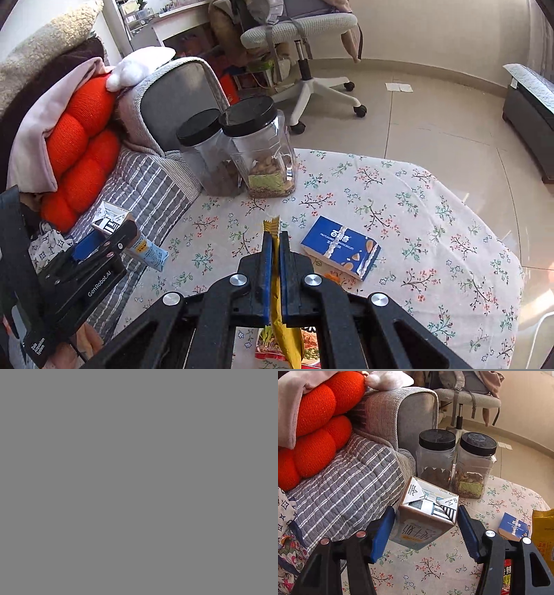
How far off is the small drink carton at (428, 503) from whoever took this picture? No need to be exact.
10 centimeters

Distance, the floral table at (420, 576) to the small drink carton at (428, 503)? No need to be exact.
20 centimeters

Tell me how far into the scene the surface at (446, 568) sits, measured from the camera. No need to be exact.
22 centimeters

